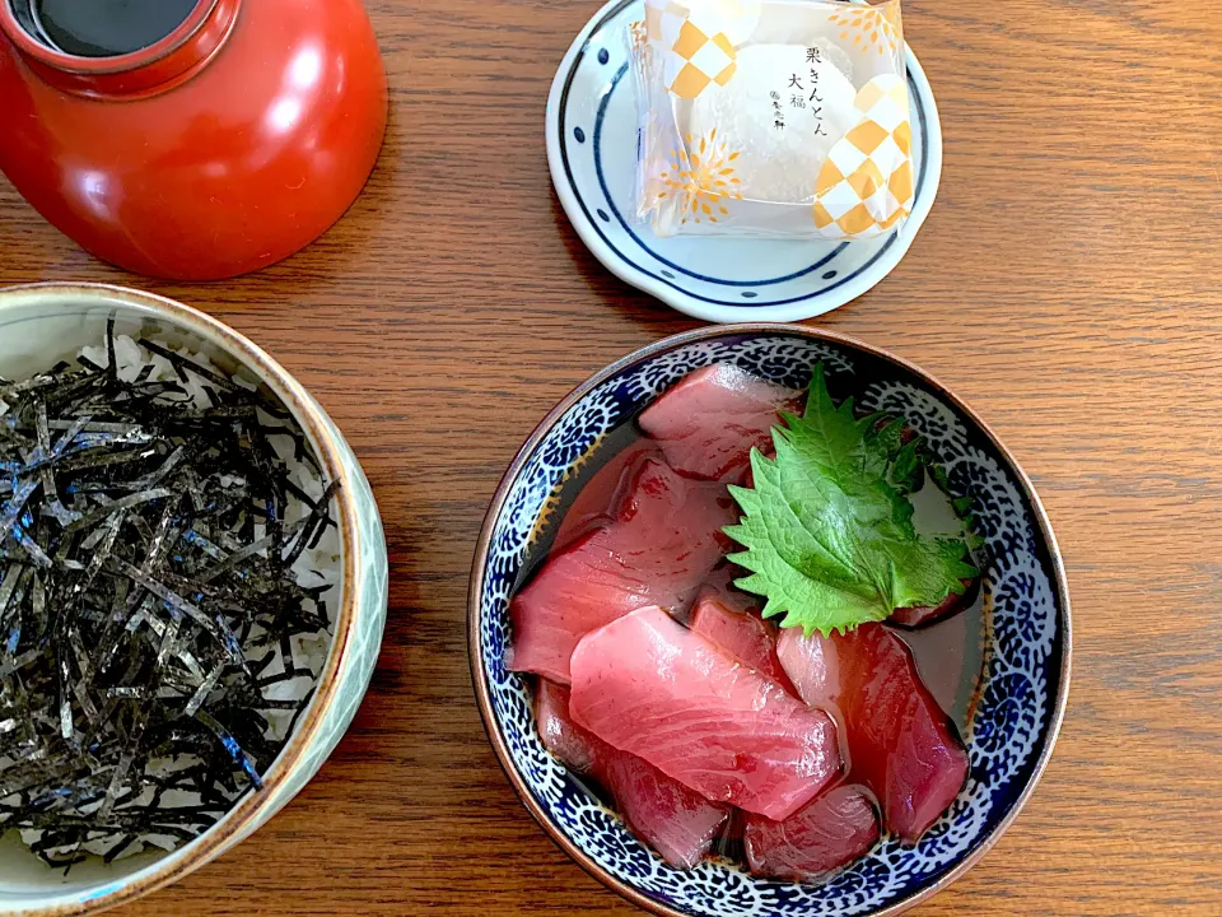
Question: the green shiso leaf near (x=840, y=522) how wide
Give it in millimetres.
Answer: 56

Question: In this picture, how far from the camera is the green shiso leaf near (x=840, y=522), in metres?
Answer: 0.419

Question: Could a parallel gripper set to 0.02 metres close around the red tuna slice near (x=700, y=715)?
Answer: No

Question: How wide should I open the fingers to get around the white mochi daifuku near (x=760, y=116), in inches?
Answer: 1.9

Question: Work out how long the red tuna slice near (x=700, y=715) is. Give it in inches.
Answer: 3.1

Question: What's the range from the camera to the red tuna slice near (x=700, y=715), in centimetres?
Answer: 41.0

